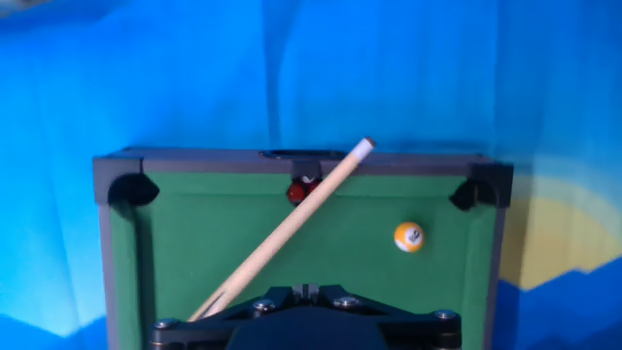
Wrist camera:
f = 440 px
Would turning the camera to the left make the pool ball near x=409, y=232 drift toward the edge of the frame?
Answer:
Yes
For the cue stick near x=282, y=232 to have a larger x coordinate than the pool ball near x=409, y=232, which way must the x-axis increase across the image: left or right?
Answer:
Left
